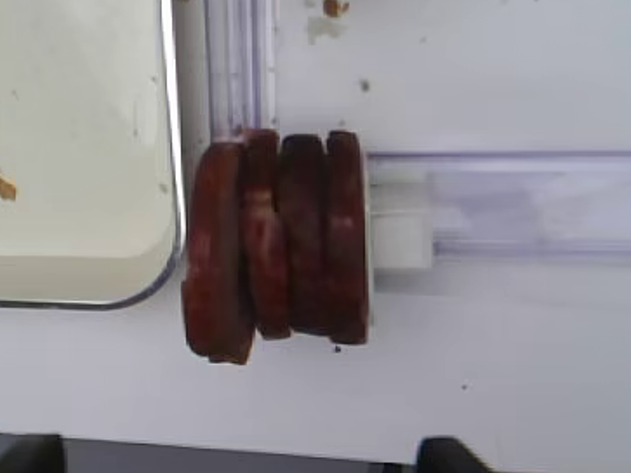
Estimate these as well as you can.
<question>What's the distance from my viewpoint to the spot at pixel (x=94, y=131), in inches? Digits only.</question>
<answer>10.9</answer>
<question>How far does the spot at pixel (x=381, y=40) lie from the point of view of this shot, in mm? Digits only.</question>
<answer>260</answer>
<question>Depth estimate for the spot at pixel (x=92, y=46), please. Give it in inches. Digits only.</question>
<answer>10.6</answer>
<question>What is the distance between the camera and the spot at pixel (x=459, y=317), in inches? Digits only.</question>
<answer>11.0</answer>
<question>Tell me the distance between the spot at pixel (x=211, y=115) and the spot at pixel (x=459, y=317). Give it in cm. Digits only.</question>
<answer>10.3</answer>
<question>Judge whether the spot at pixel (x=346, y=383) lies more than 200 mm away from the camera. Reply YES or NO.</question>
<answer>YES</answer>
